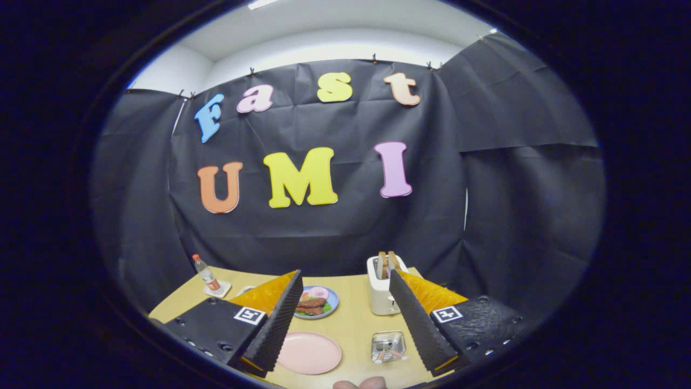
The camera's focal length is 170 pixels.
measured depth of pixel x=243, y=132 (cm) ... 74.4
pixel x=468, y=99 depth (from camera) (cm) ... 62.2
pixel x=212, y=129 distance from viewpoint (cm) ... 70.1
pixel x=389, y=190 range from camera (cm) ... 82.6
pixel x=374, y=184 camera depth (cm) ... 82.5
pixel x=295, y=152 camera range (cm) ... 78.9
